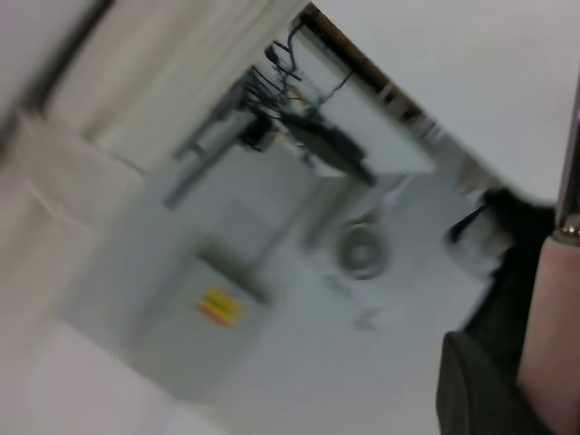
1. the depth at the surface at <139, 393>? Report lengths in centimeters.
325.5 cm
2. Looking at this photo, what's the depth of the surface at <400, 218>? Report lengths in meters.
3.151 m
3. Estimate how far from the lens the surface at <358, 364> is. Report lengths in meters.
3.294 m
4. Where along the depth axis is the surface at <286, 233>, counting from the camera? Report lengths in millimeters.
3184 mm
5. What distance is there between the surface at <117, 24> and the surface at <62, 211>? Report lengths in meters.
0.248 m
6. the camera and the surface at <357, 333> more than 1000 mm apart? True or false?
True
